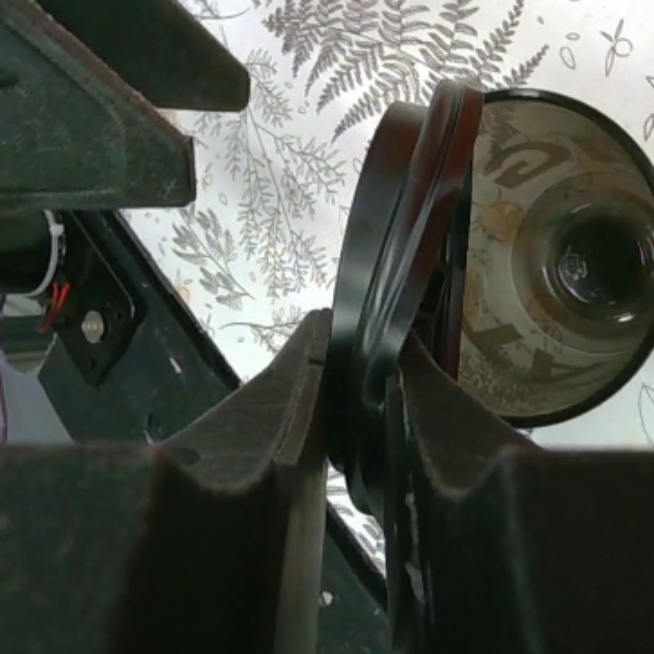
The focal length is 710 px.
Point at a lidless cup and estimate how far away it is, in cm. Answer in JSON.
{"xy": [572, 256], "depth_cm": 26.3}
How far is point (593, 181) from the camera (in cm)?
24.2
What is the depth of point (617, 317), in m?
0.250
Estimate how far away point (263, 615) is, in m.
0.064
